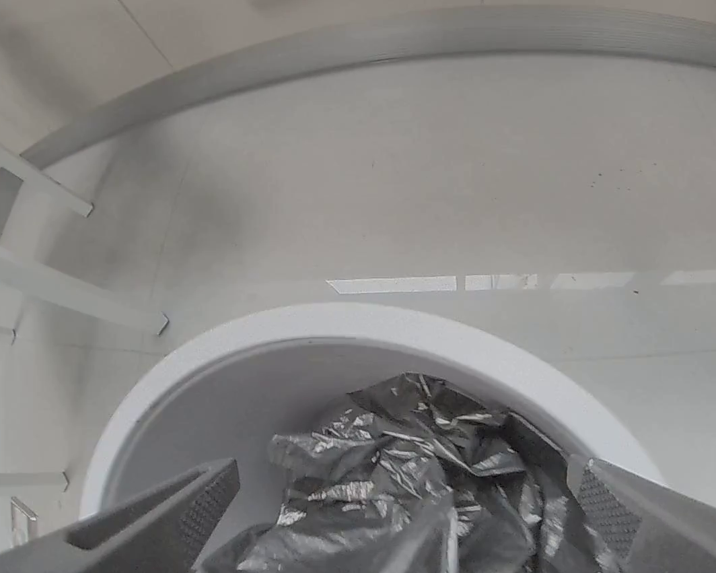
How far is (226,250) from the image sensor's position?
1.499 ft

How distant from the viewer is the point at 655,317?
0.909ft

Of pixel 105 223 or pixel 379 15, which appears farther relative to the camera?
pixel 105 223

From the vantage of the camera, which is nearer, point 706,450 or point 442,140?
point 706,450

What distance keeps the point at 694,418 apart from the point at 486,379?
34.0 cm

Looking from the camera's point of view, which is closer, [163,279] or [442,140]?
[442,140]

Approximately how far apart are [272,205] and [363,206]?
130 mm

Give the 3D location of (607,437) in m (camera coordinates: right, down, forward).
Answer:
(0.067, 0.041, 0.075)

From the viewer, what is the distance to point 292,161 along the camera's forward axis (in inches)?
18.73

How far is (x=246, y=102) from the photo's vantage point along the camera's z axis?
559 mm

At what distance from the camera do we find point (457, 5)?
0.34 m

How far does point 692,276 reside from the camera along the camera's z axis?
274 millimetres

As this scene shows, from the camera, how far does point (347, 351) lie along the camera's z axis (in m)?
0.12

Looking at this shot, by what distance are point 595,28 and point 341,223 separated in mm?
462

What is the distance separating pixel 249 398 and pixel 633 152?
1.577 feet

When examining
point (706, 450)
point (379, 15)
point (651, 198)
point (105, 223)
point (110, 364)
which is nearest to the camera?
point (706, 450)

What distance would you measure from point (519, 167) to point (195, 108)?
0.59 m

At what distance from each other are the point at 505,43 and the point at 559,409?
0.55 meters

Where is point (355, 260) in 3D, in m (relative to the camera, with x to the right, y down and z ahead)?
(-0.003, -0.029, 0.394)

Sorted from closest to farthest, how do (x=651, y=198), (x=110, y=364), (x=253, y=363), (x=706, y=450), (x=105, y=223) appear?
(x=253, y=363) < (x=706, y=450) < (x=651, y=198) < (x=110, y=364) < (x=105, y=223)

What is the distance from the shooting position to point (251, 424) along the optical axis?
0.17 metres

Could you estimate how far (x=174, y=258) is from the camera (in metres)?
0.48

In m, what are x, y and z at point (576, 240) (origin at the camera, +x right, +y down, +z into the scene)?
(0.232, -0.050, 0.327)
